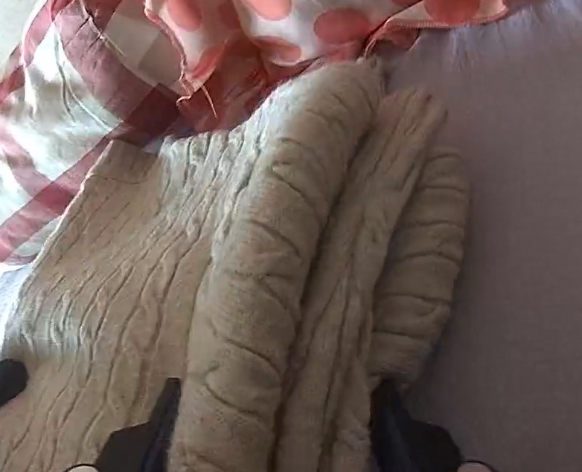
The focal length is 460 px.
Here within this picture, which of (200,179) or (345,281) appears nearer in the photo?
(345,281)

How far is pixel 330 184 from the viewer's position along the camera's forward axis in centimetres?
12.3

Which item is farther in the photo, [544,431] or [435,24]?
[435,24]

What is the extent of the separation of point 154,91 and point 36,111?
9.4 centimetres

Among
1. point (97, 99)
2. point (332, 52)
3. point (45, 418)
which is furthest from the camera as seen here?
point (97, 99)

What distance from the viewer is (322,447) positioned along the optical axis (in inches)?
3.81

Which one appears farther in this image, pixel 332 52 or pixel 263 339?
pixel 332 52

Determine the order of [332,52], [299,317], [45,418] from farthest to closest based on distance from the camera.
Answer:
[332,52] > [45,418] > [299,317]

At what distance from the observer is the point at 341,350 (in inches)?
4.20

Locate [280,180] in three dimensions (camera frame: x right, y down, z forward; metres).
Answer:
(-0.003, -0.014, 0.117)

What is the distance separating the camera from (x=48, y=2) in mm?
253

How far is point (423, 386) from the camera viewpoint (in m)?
0.132

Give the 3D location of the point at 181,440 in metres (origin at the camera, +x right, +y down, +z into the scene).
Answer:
(-0.024, 0.044, 0.091)

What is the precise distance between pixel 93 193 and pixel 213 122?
0.285 feet

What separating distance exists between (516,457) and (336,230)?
0.260 feet

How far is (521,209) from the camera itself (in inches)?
5.36

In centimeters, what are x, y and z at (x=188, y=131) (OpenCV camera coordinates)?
(-6.7, -6.9, 29.3)

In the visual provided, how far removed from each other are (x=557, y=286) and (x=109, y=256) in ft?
0.588

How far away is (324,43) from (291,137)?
0.423 feet

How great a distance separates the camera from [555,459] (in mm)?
90

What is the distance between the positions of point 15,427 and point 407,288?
6.69 inches

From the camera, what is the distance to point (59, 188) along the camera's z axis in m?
0.331

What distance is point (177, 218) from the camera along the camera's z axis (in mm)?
184
